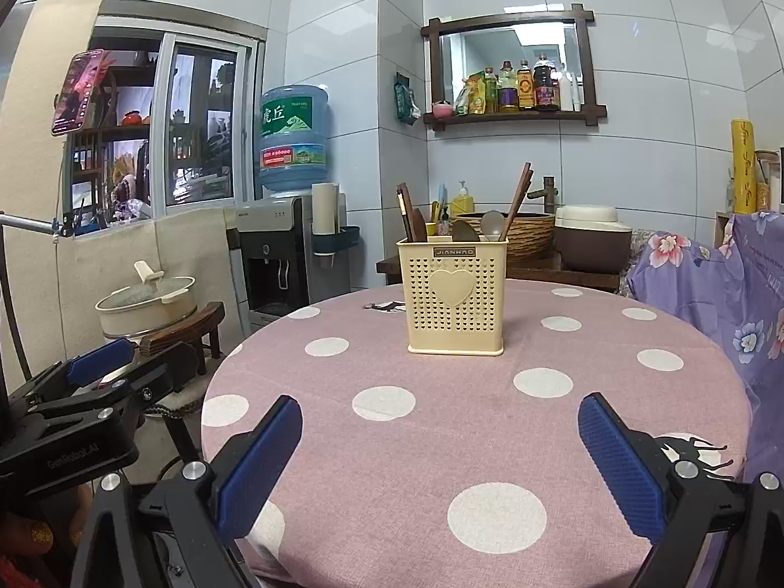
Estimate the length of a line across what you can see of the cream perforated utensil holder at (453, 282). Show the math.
Actual span ~ 12.9 cm
Edges: (404, 297), (503, 298)
Span in pixels = sqrt((503 - 404)**2 + (298 - 297)**2) = 99 px
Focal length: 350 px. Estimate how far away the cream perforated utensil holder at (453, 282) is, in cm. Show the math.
Distance from the camera = focal length * actual span / span in pixels = 350 * 12.9 / 99 = 45.6 cm
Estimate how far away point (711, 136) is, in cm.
97.1
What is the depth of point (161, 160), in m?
0.800
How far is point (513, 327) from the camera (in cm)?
56.2
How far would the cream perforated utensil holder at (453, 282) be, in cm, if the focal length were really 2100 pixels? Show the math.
Distance from the camera = focal length * actual span / span in pixels = 2100 * 12.9 / 99 = 273.6 cm
